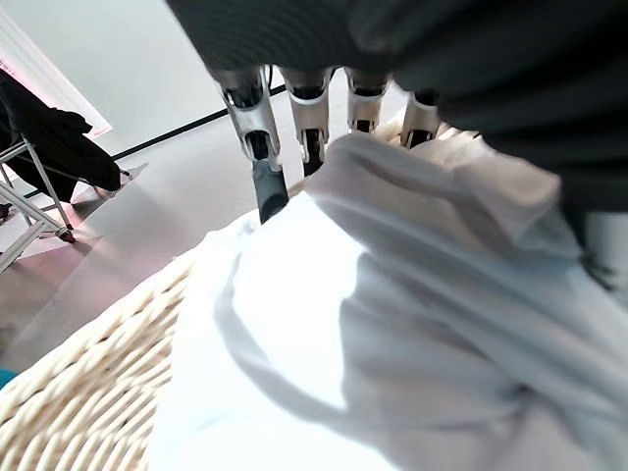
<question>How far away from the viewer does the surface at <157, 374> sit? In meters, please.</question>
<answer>That's 0.166 meters.</answer>
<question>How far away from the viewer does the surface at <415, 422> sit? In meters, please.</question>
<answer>That's 0.075 meters.</answer>
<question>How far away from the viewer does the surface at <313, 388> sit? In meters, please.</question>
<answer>That's 0.085 meters.</answer>
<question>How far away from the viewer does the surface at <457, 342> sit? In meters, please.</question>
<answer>That's 0.080 meters.</answer>
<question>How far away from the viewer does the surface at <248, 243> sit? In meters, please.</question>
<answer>That's 0.110 meters.</answer>
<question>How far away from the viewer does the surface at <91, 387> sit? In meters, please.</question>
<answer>That's 0.151 meters.</answer>
